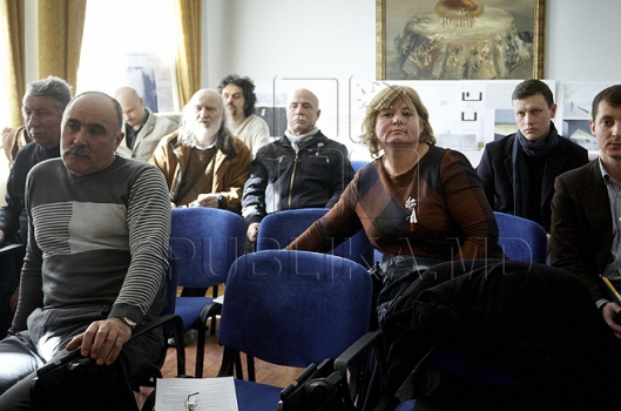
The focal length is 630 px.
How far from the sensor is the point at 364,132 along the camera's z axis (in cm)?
253

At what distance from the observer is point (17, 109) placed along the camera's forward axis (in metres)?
4.15

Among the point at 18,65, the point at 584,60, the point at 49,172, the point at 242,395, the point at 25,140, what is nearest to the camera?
the point at 242,395

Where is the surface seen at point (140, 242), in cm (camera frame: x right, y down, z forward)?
(-54, 12, 205)

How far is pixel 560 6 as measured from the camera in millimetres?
5869

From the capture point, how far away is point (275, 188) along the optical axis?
3.58m

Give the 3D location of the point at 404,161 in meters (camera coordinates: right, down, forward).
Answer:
(0.35, -0.16, 2.32)

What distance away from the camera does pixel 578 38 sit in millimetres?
5864

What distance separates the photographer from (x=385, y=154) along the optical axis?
2.41 m

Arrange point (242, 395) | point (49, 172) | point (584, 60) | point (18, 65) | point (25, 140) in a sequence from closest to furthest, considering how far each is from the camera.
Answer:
point (242, 395) → point (49, 172) → point (25, 140) → point (18, 65) → point (584, 60)

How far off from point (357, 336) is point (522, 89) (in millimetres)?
1692

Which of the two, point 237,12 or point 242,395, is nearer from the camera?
point 242,395

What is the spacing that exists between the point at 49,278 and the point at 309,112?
180 cm

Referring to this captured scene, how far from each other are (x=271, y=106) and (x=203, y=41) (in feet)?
3.28

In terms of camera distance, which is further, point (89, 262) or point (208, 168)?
point (208, 168)

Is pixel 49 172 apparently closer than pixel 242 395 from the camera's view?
No

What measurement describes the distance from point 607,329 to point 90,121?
1713mm

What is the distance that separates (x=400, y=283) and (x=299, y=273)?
0.36 metres

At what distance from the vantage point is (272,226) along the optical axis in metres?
2.71

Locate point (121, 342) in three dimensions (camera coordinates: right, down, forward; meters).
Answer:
(-0.54, 0.39, 1.86)

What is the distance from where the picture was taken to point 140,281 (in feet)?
6.51

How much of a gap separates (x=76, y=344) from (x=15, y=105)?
2776 mm

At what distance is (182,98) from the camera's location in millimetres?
6232
